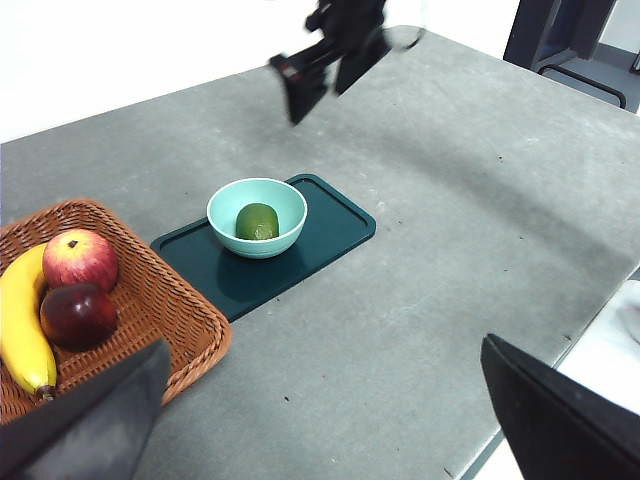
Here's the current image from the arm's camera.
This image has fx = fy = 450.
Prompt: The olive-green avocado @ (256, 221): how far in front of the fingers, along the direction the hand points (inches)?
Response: 16.6 inches forward.

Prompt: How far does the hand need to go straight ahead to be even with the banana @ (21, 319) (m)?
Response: 0.272 meters in the pointing direction.

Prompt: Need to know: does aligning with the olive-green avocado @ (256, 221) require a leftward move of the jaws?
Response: yes

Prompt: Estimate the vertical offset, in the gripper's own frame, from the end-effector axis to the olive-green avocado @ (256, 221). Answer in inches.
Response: You'd move 4.0 inches down.

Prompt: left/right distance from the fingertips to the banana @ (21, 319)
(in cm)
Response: I'd say 29.0 centimeters to the left.

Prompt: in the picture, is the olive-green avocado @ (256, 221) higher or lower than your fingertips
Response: The olive-green avocado @ (256, 221) is higher in the picture.

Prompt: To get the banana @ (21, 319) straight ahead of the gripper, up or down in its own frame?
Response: Move down.

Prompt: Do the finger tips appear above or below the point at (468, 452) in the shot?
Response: The finger tips appear above the point at (468, 452) in the shot.

